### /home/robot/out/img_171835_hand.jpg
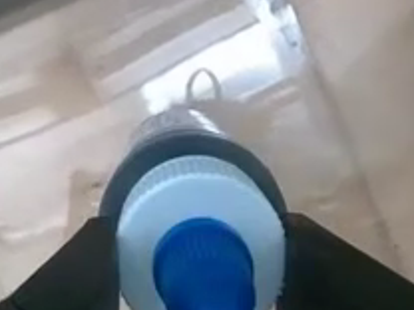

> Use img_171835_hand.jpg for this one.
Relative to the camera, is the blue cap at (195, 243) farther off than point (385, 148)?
Nope.
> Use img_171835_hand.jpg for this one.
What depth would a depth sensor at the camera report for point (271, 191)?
4.2 in.
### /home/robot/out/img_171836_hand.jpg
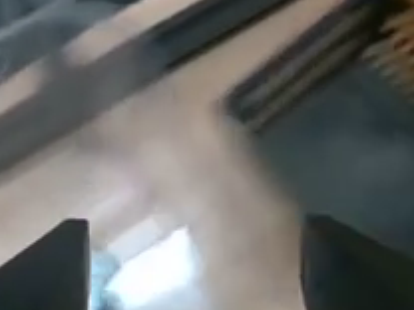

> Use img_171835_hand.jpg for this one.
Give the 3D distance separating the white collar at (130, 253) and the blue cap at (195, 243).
0.5 in.
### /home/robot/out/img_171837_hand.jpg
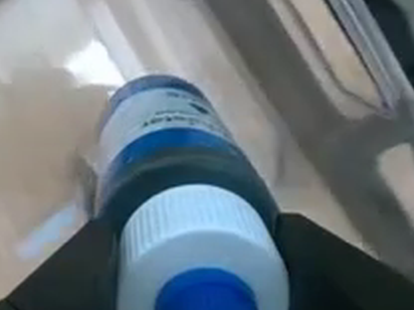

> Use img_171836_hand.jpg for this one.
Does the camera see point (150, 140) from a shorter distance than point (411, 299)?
Nope.
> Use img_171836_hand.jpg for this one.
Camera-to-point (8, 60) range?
11.8 in.
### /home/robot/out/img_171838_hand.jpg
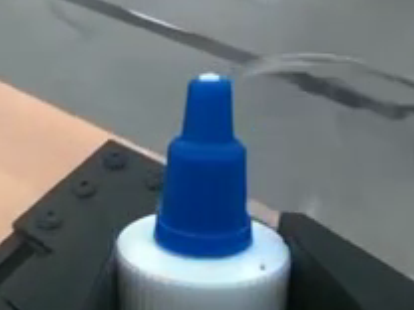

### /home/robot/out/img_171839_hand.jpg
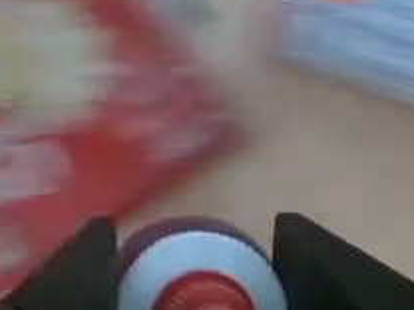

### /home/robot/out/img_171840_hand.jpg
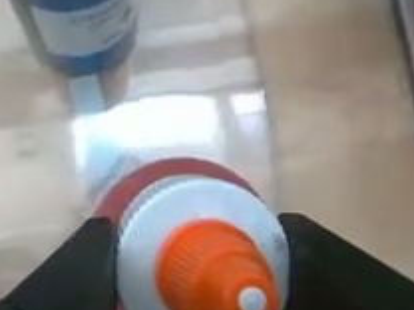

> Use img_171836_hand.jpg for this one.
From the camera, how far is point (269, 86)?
12.0 in.
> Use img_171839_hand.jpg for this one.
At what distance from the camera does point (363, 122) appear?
8.5 in.
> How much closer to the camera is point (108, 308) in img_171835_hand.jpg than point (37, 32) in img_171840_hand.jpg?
3.0 in.
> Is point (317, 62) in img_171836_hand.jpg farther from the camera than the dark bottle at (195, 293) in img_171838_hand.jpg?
Yep.
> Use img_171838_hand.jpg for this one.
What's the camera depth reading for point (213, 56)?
76.8 in.
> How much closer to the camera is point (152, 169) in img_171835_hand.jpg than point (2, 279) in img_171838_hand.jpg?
4.5 in.
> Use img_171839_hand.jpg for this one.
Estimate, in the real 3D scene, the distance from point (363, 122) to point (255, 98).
1.4 in.
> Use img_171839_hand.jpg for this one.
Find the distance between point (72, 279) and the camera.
3.1 in.
